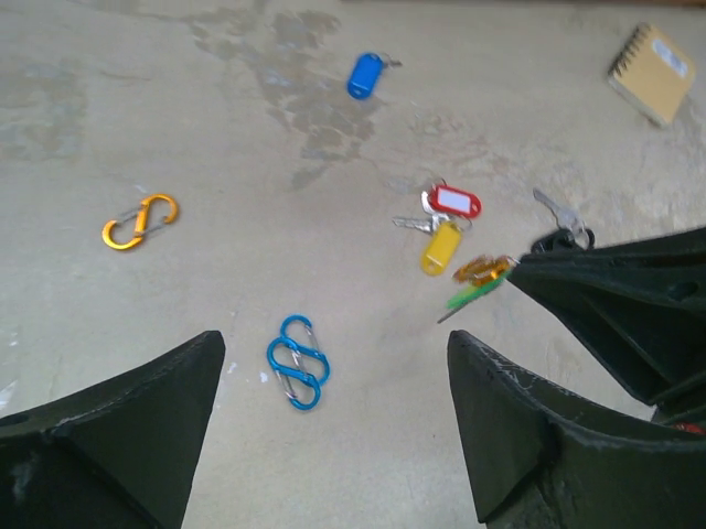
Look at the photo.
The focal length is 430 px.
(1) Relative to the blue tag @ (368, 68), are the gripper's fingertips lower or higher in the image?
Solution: Lower
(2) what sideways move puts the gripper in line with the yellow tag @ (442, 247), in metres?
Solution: 0.077 right
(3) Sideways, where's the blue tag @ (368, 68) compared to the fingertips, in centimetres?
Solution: 1.9 right
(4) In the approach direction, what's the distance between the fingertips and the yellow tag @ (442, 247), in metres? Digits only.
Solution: 0.163
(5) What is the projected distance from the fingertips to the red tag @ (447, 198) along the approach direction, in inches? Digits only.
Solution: 7.9
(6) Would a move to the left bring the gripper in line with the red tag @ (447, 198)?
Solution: No
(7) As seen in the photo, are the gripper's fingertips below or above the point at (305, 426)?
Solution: Above
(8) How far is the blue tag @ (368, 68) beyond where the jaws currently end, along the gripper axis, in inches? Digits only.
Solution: 11.6
